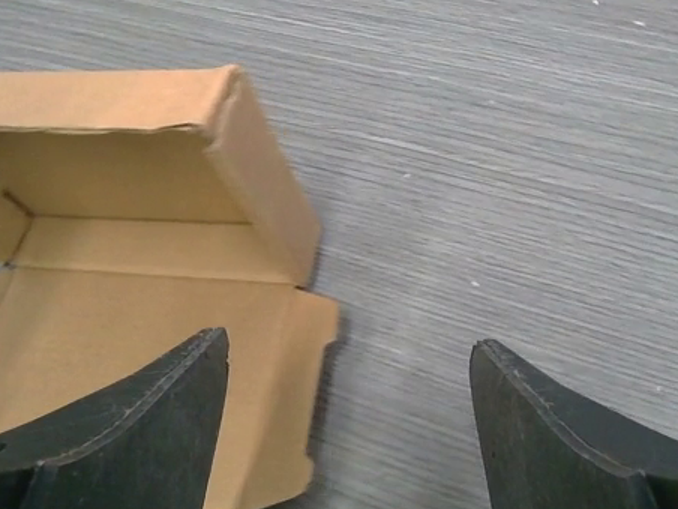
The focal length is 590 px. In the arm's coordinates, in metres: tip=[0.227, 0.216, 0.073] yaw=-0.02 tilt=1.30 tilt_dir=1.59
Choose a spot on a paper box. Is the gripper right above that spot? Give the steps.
Paper box: at (140, 204)
Where the gripper would land: (376, 400)
Gap right in the picture ≈ -0.083 m
Gap up in the picture ≈ 0.068 m
Picture right, in the arm's axes = (cos(yaw), sin(yaw)) = (cos(-0.02), sin(-0.02)) = (1.000, -0.020)
Picture up, in the arm's axes = (-sin(yaw), cos(yaw)) = (0.020, 1.000)
Move = gap right × picture right + gap up × picture up = -0.083 × (1.000, -0.020) + 0.068 × (0.020, 1.000) = (-0.082, 0.070) m
New position = tip + move = (0.227, 0.216) + (-0.082, 0.070) = (0.145, 0.286) m
Length of the move = √((-0.082)² + 0.070²) = 0.108 m
Lined up (within 0.02 m)? 0.108 ≥ 0.02, so no
